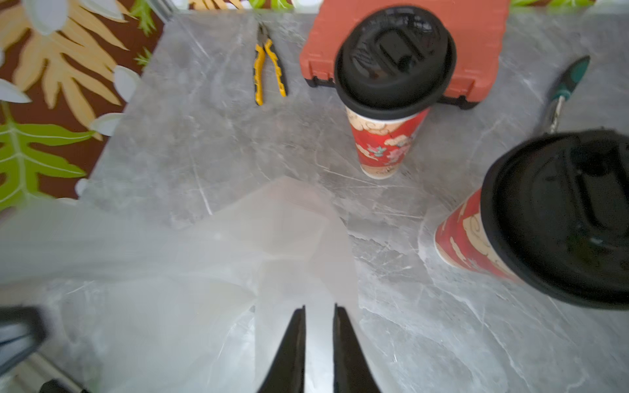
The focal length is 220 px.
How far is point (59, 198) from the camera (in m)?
0.473
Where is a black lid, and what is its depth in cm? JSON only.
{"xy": [396, 59], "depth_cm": 15.3}
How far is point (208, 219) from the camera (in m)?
0.369
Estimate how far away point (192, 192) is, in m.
0.392
